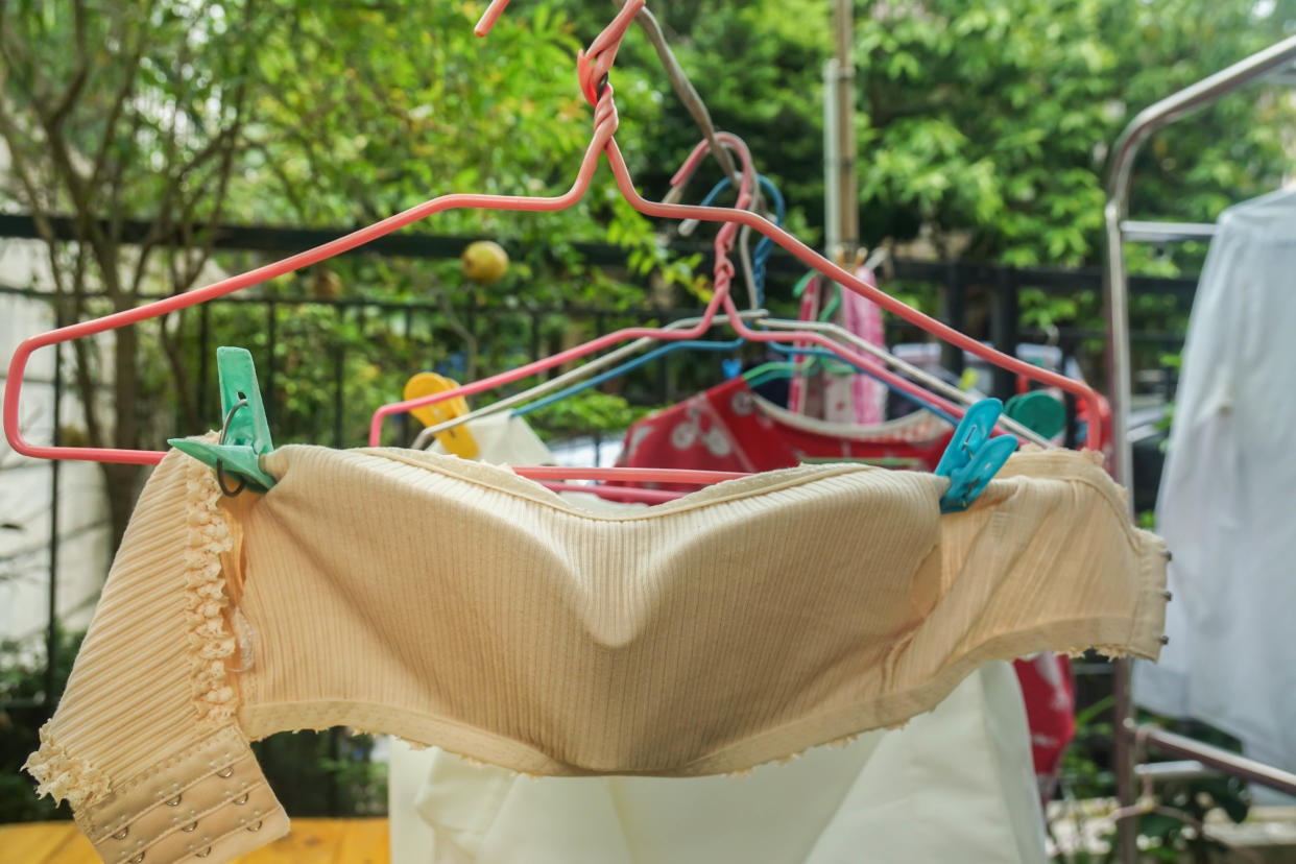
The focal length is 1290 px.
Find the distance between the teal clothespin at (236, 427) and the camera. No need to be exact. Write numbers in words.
forty-nine centimetres

